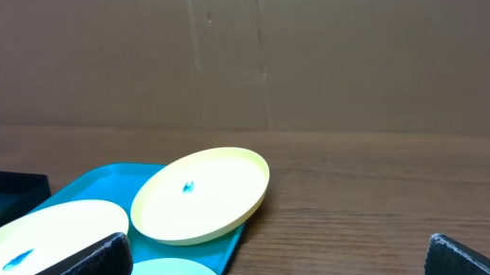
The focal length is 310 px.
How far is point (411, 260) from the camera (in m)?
0.321
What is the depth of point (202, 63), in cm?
64.3
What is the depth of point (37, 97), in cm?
77.8
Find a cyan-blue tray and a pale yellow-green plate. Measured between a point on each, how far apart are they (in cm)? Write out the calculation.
Cyan-blue tray: pixel (111, 184), depth ≈ 49.5 cm
Pale yellow-green plate: pixel (198, 199), depth ≈ 42.5 cm
Offset in the image plane ≈ 15.8 cm
Depth offset = 49.5 − 42.5 = 7.0 cm
Distance = √(offset in the image plane² + depth offset²) = √(15.8² + 7.0²) = 17.3 cm
